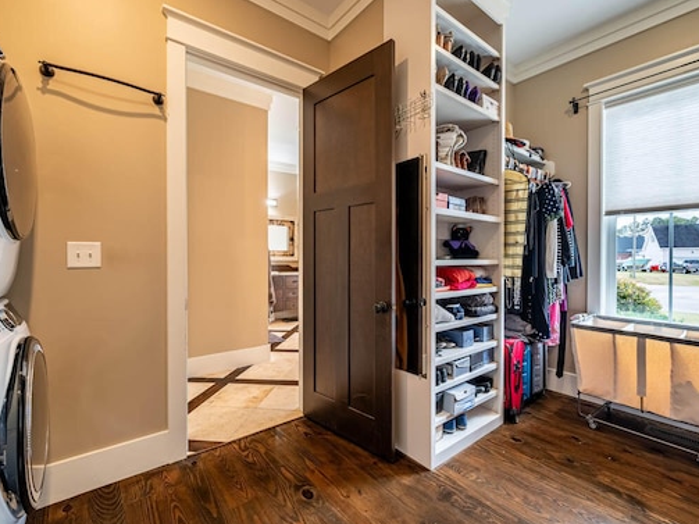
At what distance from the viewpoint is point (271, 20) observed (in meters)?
2.16

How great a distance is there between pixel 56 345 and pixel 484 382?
2.39 m

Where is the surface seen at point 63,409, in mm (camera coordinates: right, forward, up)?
(-1324, 1606, -683)

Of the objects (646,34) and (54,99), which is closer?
(54,99)

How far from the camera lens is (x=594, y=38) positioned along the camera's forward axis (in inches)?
97.5

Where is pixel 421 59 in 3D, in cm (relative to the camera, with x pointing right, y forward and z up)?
(39, 177, 108)

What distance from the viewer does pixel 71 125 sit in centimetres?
160

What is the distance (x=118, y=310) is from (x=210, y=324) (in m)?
1.55

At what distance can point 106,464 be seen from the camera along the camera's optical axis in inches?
66.4

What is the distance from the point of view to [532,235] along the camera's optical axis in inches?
90.9

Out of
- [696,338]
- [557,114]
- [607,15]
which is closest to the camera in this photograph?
[696,338]

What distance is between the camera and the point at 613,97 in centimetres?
243

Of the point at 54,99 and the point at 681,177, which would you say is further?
the point at 681,177

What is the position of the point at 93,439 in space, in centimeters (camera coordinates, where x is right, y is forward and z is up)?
(-123, 167, -86)

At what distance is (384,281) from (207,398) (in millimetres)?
1841

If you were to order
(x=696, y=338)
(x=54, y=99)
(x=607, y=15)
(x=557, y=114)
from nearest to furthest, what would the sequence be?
1. (x=54, y=99)
2. (x=696, y=338)
3. (x=607, y=15)
4. (x=557, y=114)

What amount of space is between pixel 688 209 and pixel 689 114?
2.05 ft

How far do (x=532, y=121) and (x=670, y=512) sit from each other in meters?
2.77

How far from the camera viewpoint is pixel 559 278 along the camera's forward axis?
94.5 inches

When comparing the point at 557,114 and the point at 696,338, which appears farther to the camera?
the point at 557,114

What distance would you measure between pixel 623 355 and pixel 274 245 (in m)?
5.30

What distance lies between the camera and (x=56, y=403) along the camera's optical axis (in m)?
1.59

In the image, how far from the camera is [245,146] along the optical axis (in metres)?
3.38
